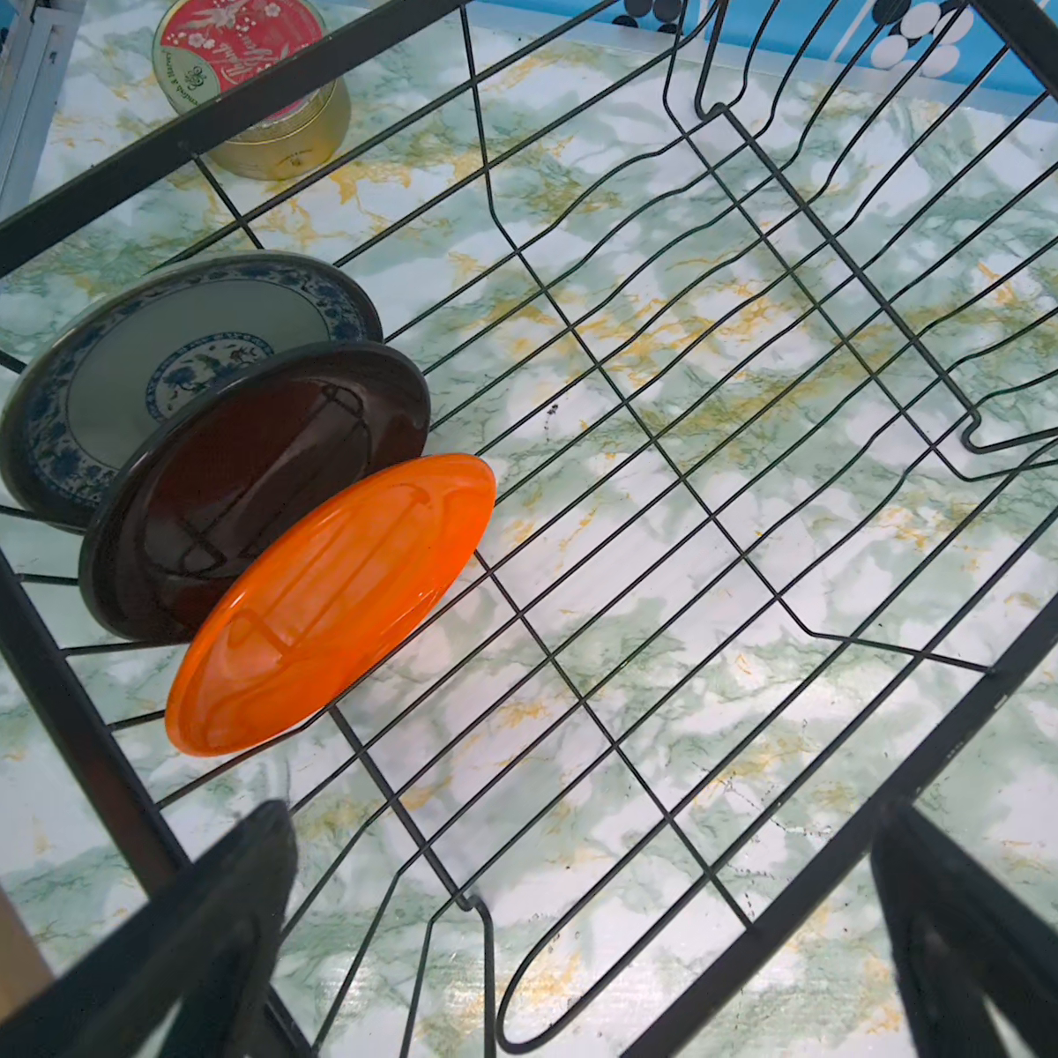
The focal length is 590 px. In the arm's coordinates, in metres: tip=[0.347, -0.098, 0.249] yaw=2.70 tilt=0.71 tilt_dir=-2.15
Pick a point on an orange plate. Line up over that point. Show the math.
Orange plate: at (299, 666)
Going straight down, the gripper lands at: (522, 700)
Offset right in the image ~ -0.100 m
Offset up in the image ~ 0.019 m
Image right, in the arm's axes = (cos(yaw), sin(yaw)) = (cos(2.70), sin(2.70)) = (-0.904, 0.427)
Image up, in the arm's axes = (-sin(yaw), cos(yaw)) = (-0.427, -0.904)
Move = offset right * image right + offset up * image up = -0.100 * (-0.904, 0.427) + 0.019 * (-0.427, -0.904) = (0.082, -0.060) m
Goal = tip + move = (0.347, -0.098) + (0.082, -0.060) = (0.429, -0.158) m
Length of the move = sqrt(0.082**2 + (-0.060)**2) = 0.102 m
Already lined up (within 0.02 m)? 0.102 >= 0.02, so no
